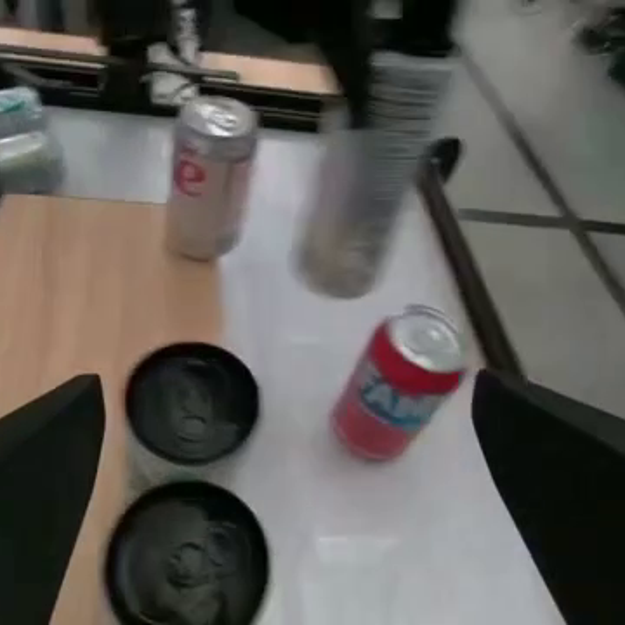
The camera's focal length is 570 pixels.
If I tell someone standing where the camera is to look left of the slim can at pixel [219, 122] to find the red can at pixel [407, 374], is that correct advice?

no

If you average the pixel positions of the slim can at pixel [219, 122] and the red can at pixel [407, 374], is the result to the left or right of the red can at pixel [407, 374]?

left

